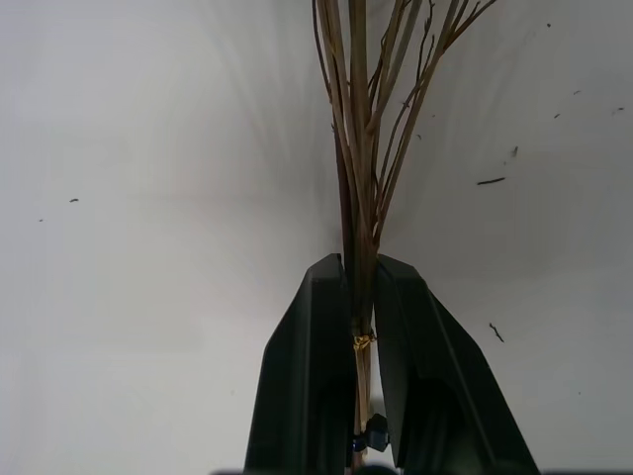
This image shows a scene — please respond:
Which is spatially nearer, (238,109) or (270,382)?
(270,382)

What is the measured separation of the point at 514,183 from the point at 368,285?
0.052m

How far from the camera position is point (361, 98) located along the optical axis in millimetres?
91

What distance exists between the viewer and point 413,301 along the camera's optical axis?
0.076 meters

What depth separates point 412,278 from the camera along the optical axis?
0.081 metres

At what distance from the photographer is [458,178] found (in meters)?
0.109

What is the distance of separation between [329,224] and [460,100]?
0.161 feet

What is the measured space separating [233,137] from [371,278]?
0.186ft

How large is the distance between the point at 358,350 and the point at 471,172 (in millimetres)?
58

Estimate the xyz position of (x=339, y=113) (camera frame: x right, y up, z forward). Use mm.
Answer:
(6, 31, 95)

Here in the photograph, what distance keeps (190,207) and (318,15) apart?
6.4cm

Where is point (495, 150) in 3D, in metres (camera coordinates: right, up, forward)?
(0.050, 0.025, 0.109)

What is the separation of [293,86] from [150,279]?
73 mm

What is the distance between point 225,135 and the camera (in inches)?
4.50

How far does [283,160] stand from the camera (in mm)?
113

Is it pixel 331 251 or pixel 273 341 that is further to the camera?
pixel 331 251

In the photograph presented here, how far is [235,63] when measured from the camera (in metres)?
0.111

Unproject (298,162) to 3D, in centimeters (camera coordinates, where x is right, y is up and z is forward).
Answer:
(-0.5, 2.2, 11.2)

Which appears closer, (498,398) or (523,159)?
(498,398)

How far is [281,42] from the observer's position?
108 mm

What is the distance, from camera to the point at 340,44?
9.0 cm
